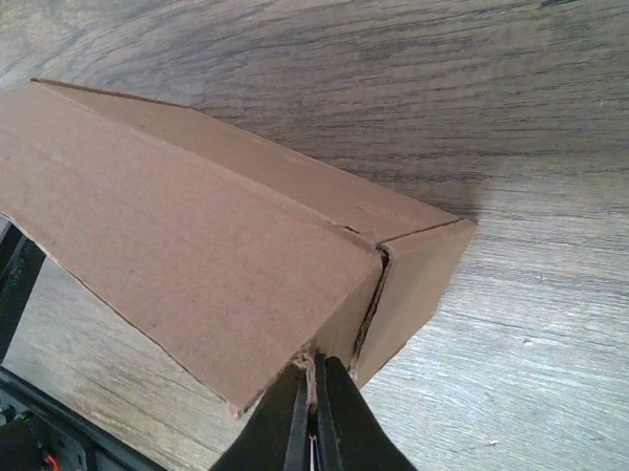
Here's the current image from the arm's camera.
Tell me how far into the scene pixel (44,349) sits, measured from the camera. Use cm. It's 41.3 cm away.
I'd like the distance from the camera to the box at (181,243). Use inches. 4.2 in, roughly.
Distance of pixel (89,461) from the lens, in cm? 37.8 cm or so.
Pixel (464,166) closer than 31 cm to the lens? yes
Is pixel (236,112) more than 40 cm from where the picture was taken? no
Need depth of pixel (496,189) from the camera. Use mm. Around 166 mm.
